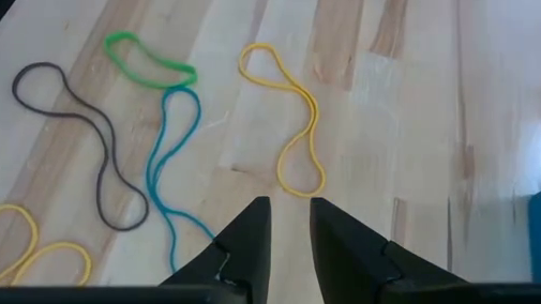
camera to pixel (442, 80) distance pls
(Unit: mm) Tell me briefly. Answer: 313 mm.
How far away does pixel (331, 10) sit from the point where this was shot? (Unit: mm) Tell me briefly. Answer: Approximately 323 mm.
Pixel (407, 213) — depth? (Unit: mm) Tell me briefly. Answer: It's 255 mm away.
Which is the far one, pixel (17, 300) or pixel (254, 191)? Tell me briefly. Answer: Pixel (254, 191) is further away.
